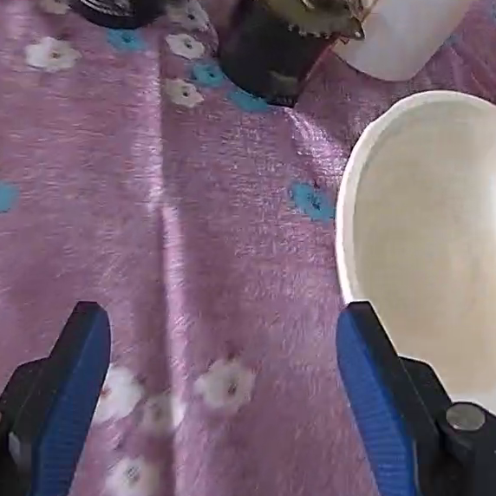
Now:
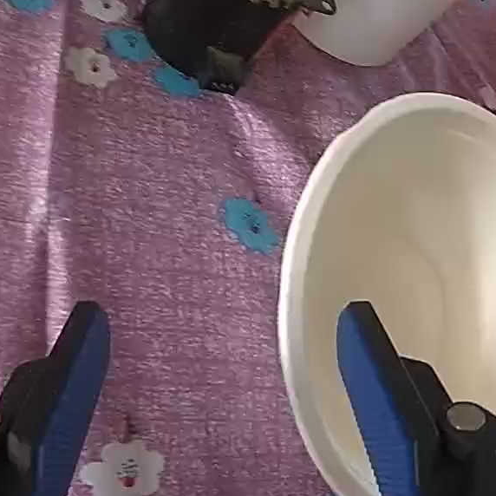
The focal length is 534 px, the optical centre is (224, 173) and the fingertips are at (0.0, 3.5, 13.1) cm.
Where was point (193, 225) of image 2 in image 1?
[270, 203]
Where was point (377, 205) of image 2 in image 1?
[407, 183]
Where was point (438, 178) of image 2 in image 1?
[454, 160]
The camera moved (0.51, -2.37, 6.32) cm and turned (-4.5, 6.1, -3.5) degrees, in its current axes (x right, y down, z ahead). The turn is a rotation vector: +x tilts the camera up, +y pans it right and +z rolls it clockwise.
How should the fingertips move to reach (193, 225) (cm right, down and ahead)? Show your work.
Match in image 1: (270, 203)
Lens distortion: small
Corrected for the turn = (270, 203) rotated by (4.5, -6.1, 3.5) degrees = (212, 162)
Disparity in y = 162 - 225 = -63 px
Pixels from centre = 162 - 173 = -11 px
Depth = (focal length * move down - pixels from centre * move ahead) / disparity = (534 * (-2.37) - (-11) * 6.32) / (-63) = (-1265.58 - (-69.52)) / (-63) = -1196.06 / (-63) = 19.0 cm
Right of the camera = (x - centre x) * depth / focal length = (193 - 224) * 19.0 / 534 = -1.1 cm
Down from the camera = (y - centre y) * depth / focal length = (225 - 173) * 19.0 / 534 = 1.9 cm
From the fingertips = (right, down, depth) - fingertips = (-1.1, 1.9, 19.0) - (0.0, 3.5, 13.1) = (-1.1, -1.6, 5.9) cm
Between the fingers? no
